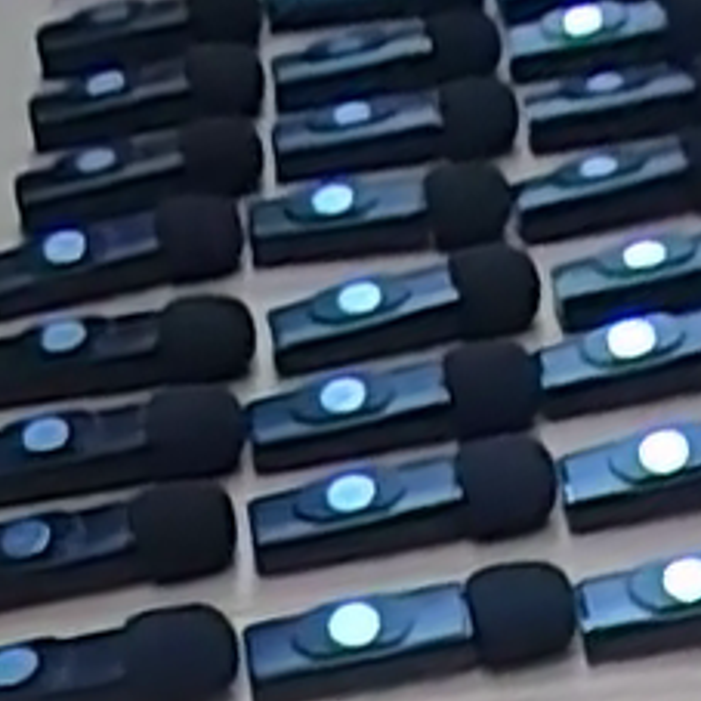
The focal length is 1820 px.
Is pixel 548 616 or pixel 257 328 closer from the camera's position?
pixel 548 616

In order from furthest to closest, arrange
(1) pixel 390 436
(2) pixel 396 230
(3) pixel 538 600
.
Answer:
1. (2) pixel 396 230
2. (1) pixel 390 436
3. (3) pixel 538 600

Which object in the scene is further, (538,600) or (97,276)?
(97,276)

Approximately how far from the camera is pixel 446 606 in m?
0.356

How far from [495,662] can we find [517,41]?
0.700 ft

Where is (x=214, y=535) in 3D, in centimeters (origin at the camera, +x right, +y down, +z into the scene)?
(-2.9, 4.0, 39.0)

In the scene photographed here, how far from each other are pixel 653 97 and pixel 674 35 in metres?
0.029

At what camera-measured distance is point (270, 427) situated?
0.409 meters

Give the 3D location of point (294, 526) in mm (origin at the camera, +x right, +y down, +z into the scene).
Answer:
(-12, 37, 384)

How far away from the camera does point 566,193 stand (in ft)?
1.510

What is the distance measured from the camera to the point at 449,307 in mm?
430

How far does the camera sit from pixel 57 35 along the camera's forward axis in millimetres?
537

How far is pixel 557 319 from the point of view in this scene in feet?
1.418

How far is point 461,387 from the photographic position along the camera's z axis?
0.408m

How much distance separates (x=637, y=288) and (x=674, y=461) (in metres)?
0.055

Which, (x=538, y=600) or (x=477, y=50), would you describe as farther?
(x=477, y=50)

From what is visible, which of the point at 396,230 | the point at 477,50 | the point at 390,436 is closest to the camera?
the point at 390,436

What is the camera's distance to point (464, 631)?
35.6 centimetres

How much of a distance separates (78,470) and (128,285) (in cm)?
6.9

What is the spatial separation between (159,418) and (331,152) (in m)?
0.112

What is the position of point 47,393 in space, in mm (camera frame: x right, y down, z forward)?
(-71, 10, 437)

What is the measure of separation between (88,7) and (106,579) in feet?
0.730

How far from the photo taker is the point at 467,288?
0.433 m
